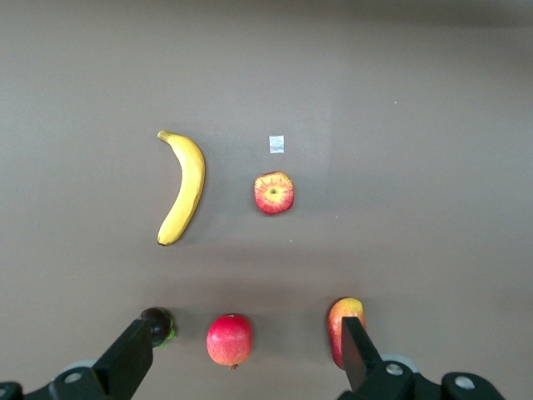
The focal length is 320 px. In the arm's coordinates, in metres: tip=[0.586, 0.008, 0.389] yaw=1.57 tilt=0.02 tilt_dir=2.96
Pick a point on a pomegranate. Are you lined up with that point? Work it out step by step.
Pomegranate: at (229, 338)
Spot straight below the gripper: (262, 223)
Offset right in the image ≈ -0.056 m
Offset up in the image ≈ -0.172 m
Image right, in the arm's axes = (cos(yaw), sin(yaw)) = (cos(1.57), sin(1.57)) = (0.001, 1.000)
Image up, in the arm's axes = (-sin(yaw), cos(yaw)) = (-1.000, 0.001)
Move = offset right × image right + offset up × image up = -0.056 × (0.001, 1.000) + (-0.172) × (-1.000, 0.001) = (0.172, -0.056) m
New position = tip + move = (0.586, 0.008) + (0.172, -0.056) = (0.758, -0.048) m
Length of the move = √(0.172² + (-0.056)²) = 0.181 m
Lined up (within 0.02 m)? 0.181 ≥ 0.02, so no
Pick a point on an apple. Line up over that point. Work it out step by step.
Apple: at (274, 192)
Spot straight below the gripper: (262, 223)
Offset right in the image ≈ 0.020 m
Offset up in the image ≈ 0.056 m
Image right, in the arm's axes = (cos(yaw), sin(yaw)) = (cos(1.57), sin(1.57)) = (0.001, 1.000)
Image up, in the arm's axes = (-sin(yaw), cos(yaw)) = (-1.000, 0.001)
Move = offset right × image right + offset up × image up = 0.020 × (0.001, 1.000) + 0.056 × (-1.000, 0.001) = (-0.056, 0.020) m
New position = tip + move = (0.586, 0.008) + (-0.056, 0.020) = (0.530, 0.028) m
Length of the move = √((-0.056)² + 0.020²) = 0.059 m
Lined up before the move (within 0.02 m)? 0.059 ≥ 0.02, so no
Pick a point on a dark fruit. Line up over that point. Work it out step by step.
Dark fruit: at (160, 322)
Spot straight below the gripper: (262, 223)
Offset right in the image ≈ -0.172 m
Offset up in the image ≈ -0.154 m
Image right, in the arm's axes = (cos(yaw), sin(yaw)) = (cos(1.57), sin(1.57)) = (0.001, 1.000)
Image up, in the arm's axes = (-sin(yaw), cos(yaw)) = (-1.000, 0.001)
Move = offset right × image right + offset up × image up = -0.172 × (0.001, 1.000) + (-0.154) × (-1.000, 0.001) = (0.154, -0.172) m
New position = tip + move = (0.586, 0.008) + (0.154, -0.172) = (0.740, -0.164) m
Length of the move = √(0.154² + (-0.172)²) = 0.231 m
Lined up before the move (within 0.02 m)? 0.231 ≥ 0.02, so no
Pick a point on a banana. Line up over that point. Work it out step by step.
Banana: at (184, 186)
Spot straight below the gripper: (262, 223)
Offset right in the image ≈ -0.125 m
Offset up in the image ≈ 0.068 m
Image right, in the arm's axes = (cos(yaw), sin(yaw)) = (cos(1.57), sin(1.57)) = (0.001, 1.000)
Image up, in the arm's axes = (-sin(yaw), cos(yaw)) = (-1.000, 0.001)
Move = offset right × image right + offset up × image up = -0.125 × (0.001, 1.000) + 0.068 × (-1.000, 0.001) = (-0.068, -0.125) m
New position = tip + move = (0.586, 0.008) + (-0.068, -0.125) = (0.518, -0.117) m
Length of the move = √((-0.068)² + (-0.125)²) = 0.142 m
Lined up before the move (within 0.02 m)? 0.142 ≥ 0.02, so no
